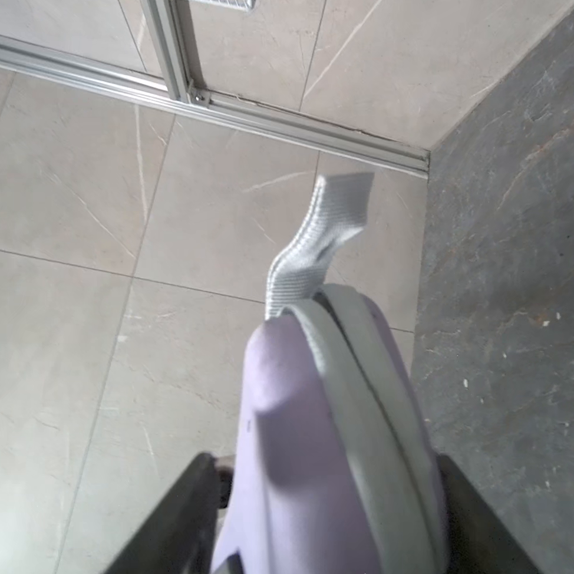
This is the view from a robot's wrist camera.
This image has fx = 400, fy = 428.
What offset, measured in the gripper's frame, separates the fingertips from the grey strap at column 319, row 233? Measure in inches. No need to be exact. 0 inches left, 2 inches up and 1 inch forward in the gripper frame.
